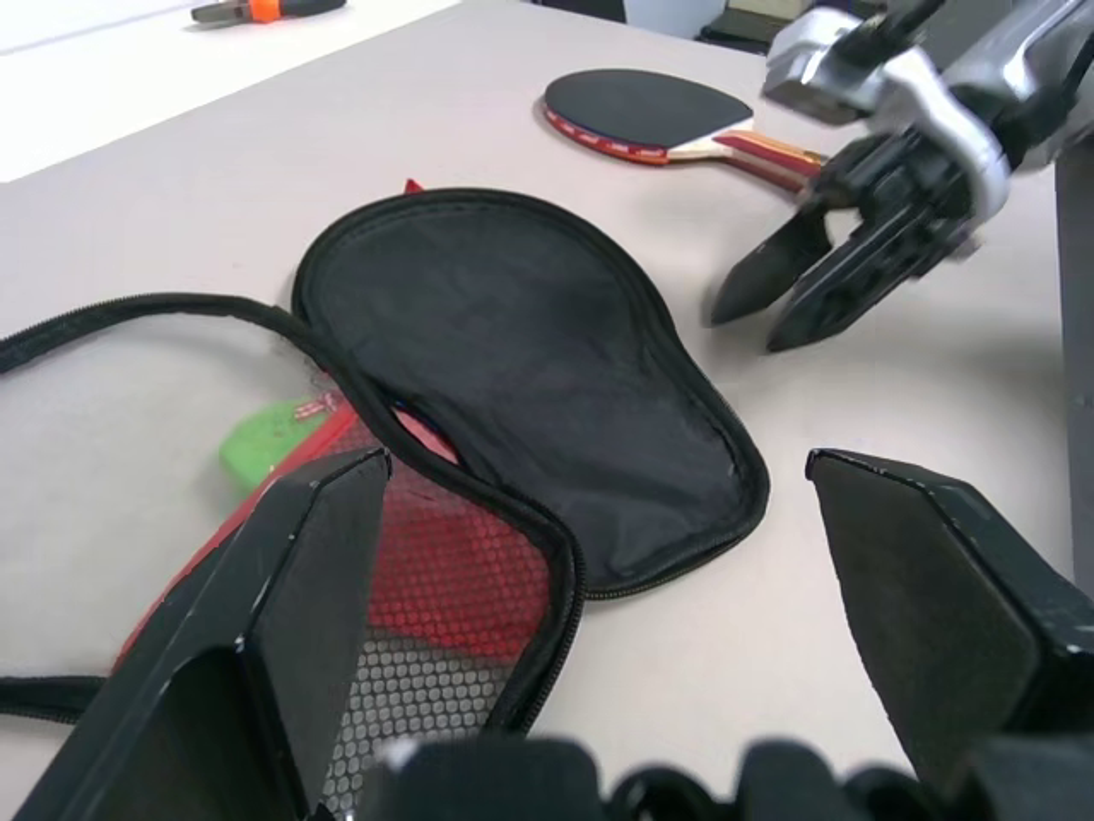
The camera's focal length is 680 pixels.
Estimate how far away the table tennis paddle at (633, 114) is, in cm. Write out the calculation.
True span ≈ 18.5 cm
Edge pixels: (543, 98), (787, 143)
Span in the image = √((787 - 543)² + (143 - 98)²) = 248 px
Distance from the camera = focal length × true span / span in the image = 680 × 18.5 / 248 = 50.7 cm
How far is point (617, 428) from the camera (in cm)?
28.0
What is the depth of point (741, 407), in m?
0.308
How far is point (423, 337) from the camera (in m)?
0.301
